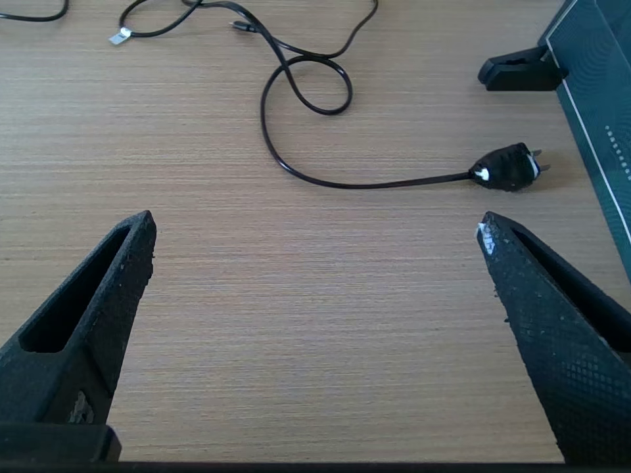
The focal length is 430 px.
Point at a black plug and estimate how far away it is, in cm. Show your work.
Pixel: (506, 171)
Edge pixels: (502, 148), (516, 190)
Apparent span = √((516 - 502)² + (190 - 148)²) = 44 px
Actual span ≈ 3.0 cm
Depth = focal length · actual span / apparent span = 430 · 3.0 / 44 = 29.3 cm
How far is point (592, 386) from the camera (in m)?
0.08
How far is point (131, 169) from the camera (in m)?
0.29
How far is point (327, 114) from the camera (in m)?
0.31
